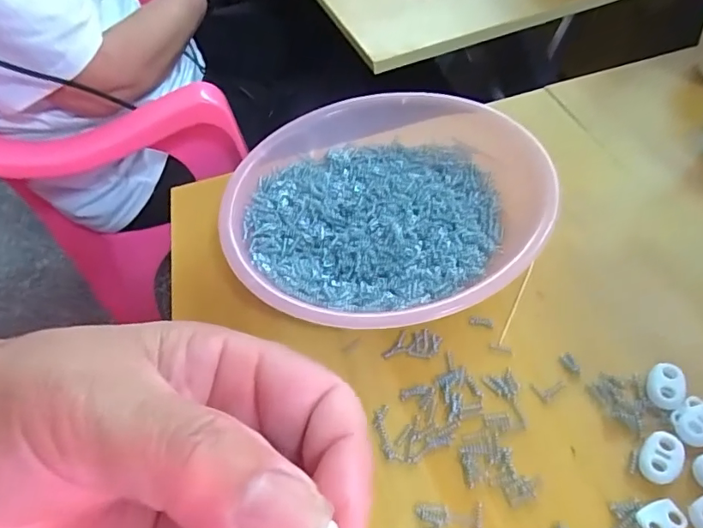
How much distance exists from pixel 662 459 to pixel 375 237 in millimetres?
173

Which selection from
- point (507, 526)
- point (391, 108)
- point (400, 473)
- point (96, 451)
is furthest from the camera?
point (391, 108)

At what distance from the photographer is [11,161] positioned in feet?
1.825

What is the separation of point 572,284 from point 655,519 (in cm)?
12.9

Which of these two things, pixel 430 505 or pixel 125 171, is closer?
pixel 430 505

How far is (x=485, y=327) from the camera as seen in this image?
0.904 ft

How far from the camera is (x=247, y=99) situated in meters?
0.697

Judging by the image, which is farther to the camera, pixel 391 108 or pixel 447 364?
pixel 391 108

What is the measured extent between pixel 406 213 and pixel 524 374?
0.113 m

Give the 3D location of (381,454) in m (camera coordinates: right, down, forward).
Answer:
(0.014, 0.087, 0.241)

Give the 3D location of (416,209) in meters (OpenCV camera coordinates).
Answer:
(0.039, -0.032, 0.314)

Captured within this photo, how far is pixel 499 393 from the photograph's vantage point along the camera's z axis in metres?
0.253

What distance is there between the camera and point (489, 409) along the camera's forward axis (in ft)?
0.813

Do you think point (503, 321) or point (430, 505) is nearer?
point (430, 505)

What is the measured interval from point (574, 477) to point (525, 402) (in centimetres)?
3.8

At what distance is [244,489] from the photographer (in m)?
0.105

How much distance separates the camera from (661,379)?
239 millimetres

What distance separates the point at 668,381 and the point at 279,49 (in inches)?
28.26

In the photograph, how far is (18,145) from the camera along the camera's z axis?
575 mm

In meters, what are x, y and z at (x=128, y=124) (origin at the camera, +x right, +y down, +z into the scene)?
(-0.243, -0.152, 0.574)

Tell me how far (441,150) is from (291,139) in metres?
0.104

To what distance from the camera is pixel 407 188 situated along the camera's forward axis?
32.6cm

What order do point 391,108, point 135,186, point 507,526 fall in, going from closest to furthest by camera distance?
point 507,526 < point 391,108 < point 135,186
